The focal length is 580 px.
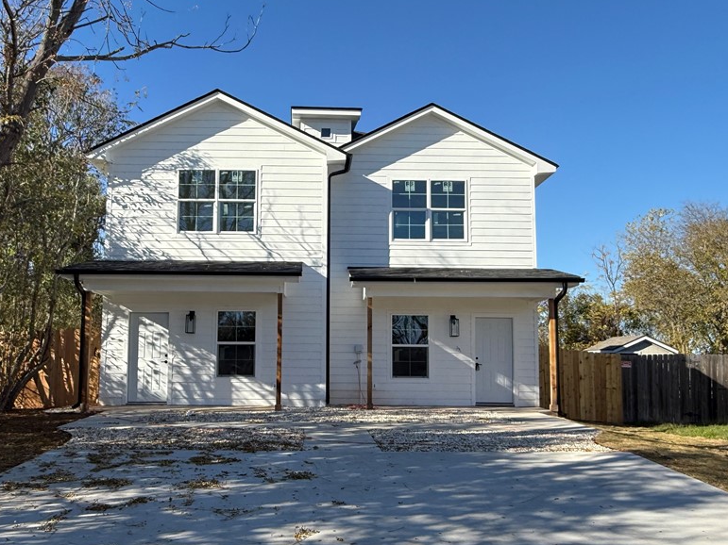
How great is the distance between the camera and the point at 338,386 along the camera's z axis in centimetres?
1313

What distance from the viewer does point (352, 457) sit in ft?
23.6

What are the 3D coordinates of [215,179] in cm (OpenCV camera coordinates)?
(-343, -214, 1322)

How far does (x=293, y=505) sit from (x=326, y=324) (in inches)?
309

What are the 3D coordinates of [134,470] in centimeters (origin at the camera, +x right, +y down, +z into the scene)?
(-263, 226, 629)

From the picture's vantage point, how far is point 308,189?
43.7 ft

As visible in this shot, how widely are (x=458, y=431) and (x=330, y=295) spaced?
489cm

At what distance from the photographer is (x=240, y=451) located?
24.5 ft

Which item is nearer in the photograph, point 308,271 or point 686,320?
point 308,271

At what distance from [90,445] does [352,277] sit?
20.6 feet

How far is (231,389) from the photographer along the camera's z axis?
1251 centimetres

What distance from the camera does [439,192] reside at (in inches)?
555

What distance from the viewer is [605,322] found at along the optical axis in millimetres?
31546

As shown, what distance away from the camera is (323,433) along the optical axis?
29.4 ft

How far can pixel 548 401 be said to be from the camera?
13859mm

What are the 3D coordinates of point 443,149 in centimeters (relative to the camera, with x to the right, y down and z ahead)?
(188, -296, 1431)

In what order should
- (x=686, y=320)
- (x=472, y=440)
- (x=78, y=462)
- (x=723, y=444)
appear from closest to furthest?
(x=78, y=462) → (x=472, y=440) → (x=723, y=444) → (x=686, y=320)

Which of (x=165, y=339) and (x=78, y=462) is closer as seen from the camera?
(x=78, y=462)

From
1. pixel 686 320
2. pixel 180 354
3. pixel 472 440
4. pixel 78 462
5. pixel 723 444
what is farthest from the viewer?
pixel 686 320

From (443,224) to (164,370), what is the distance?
7274 mm

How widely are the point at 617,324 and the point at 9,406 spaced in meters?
28.9

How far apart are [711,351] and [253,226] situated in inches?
854

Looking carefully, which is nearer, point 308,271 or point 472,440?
point 472,440
